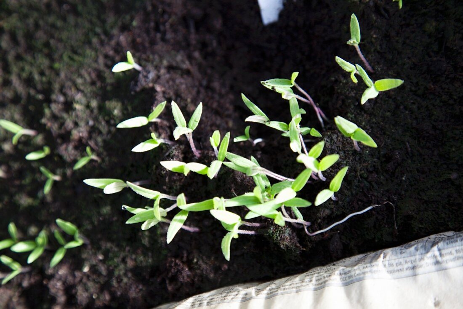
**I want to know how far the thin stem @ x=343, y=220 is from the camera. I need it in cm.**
19.2 centimetres, roughly.

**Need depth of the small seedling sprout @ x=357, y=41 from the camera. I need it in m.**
Depth: 0.188 metres.

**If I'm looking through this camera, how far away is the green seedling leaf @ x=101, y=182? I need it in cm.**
Looks like 20.1 centimetres.

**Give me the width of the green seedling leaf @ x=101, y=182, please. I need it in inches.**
About 0.2 inches.

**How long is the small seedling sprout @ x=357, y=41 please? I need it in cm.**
It's about 2.6 centimetres long.

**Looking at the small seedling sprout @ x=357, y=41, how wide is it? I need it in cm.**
About 0.6 centimetres, judging by the image.

